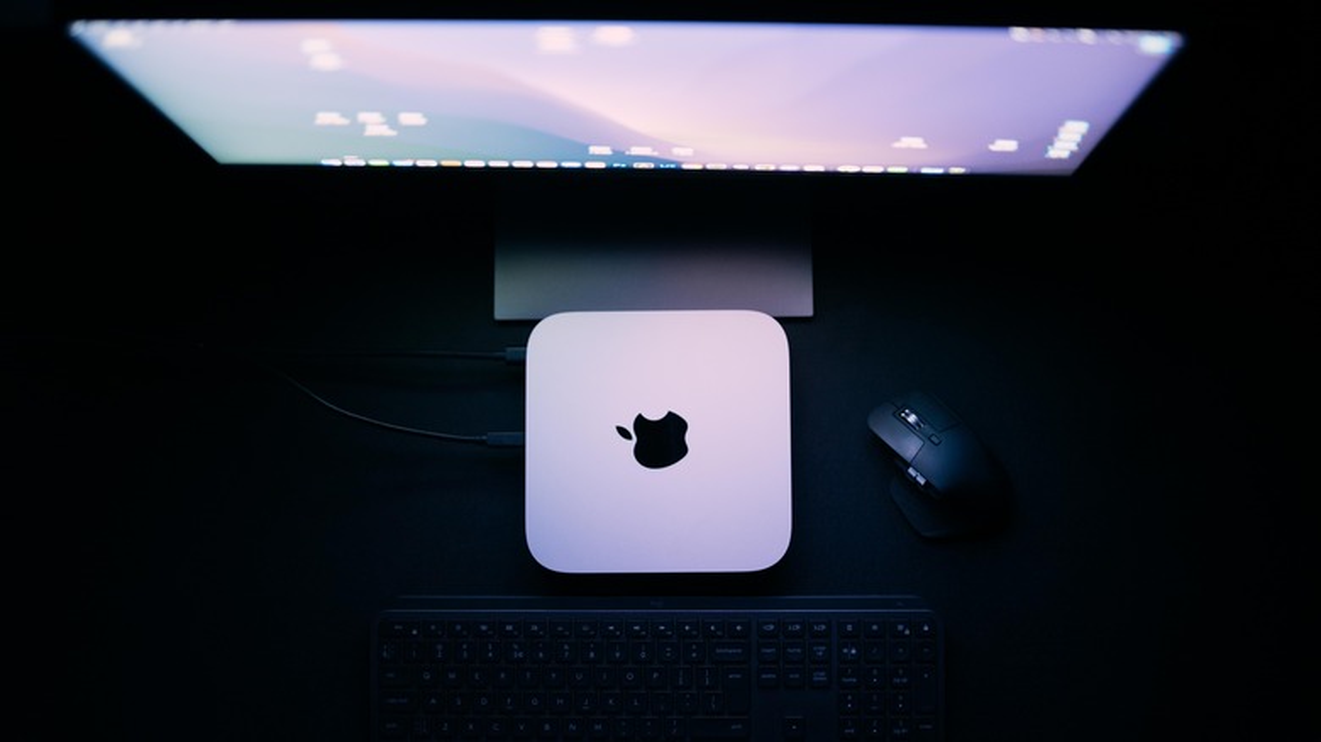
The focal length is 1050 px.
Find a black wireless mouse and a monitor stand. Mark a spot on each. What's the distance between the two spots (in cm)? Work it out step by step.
Black wireless mouse: at (940, 468), depth ≈ 75.2 cm
Monitor stand: at (651, 244), depth ≈ 79.1 cm
Gap across the image ≈ 26.5 cm
Depth gap = 79.1 - 75.2 = 3.9 cm
Straight-line distance = sqrt(gap across the image^2 + depth gap^2) = sqrt(26.5^2 + 3.9^2) = 26.8 cm
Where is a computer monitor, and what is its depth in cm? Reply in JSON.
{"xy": [644, 127], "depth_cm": 68.7}
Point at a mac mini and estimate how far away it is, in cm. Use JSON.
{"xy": [657, 442], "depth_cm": 76.8}
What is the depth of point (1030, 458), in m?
0.783
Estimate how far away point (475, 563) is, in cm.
77.8
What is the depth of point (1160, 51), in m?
0.620
